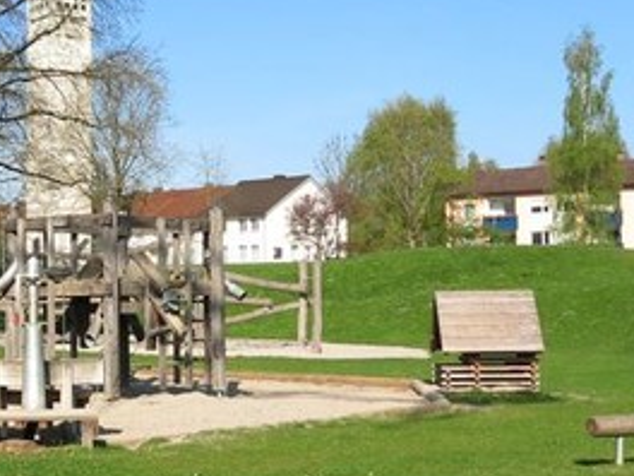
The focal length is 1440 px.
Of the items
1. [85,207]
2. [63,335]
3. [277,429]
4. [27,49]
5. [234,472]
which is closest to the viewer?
[234,472]

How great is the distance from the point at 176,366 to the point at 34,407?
22.3 feet

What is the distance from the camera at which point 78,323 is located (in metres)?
19.8

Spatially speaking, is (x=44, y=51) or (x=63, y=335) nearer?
(x=63, y=335)

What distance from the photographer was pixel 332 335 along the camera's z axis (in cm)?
3645

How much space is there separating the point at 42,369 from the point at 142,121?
38984mm

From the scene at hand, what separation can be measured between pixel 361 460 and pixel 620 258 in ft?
113

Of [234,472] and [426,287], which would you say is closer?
[234,472]

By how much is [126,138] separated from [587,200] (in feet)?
105

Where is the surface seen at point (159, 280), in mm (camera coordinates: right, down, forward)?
(-2032, 542, 18544)

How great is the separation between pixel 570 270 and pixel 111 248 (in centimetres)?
2856

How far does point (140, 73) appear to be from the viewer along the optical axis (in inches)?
1544

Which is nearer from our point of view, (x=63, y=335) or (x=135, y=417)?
(x=135, y=417)

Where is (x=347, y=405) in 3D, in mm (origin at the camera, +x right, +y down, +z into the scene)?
(354, 2028, 17713)

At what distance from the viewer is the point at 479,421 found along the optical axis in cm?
1607

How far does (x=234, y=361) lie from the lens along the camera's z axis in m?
25.9

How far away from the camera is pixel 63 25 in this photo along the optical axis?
37981mm

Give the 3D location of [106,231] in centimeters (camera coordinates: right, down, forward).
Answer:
(-262, -7, 1786)

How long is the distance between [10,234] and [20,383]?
14.7 feet

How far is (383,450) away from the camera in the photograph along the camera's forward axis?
43.8 feet

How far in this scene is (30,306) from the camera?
14.5m

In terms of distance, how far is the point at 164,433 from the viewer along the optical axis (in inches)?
572

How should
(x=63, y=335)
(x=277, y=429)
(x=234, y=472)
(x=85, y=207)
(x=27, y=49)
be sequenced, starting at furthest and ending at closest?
(x=85, y=207)
(x=27, y=49)
(x=63, y=335)
(x=277, y=429)
(x=234, y=472)
